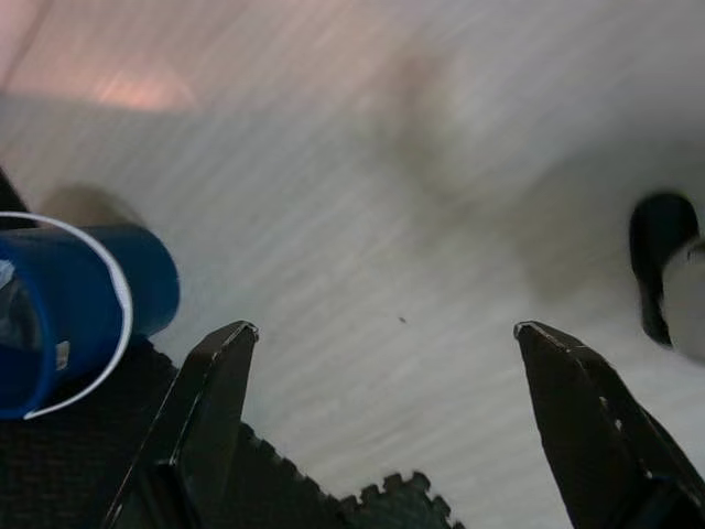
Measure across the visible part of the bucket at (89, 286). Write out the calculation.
Real span: about 23.3 cm
Edges: (89, 228), (89, 392)
Apparent span = 392 - 228 = 164 px
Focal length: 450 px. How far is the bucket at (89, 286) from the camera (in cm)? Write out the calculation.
Depth = focal length * real span / apparent span = 450 * 23.3 / 164 = 63.9 cm
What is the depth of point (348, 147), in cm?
61.7
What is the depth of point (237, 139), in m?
0.673
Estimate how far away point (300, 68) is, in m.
0.615
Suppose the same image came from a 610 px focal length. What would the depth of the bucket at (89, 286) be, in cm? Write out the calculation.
Depth = focal length * real span / apparent span = 610 * 23.3 / 164 = 86.7 cm
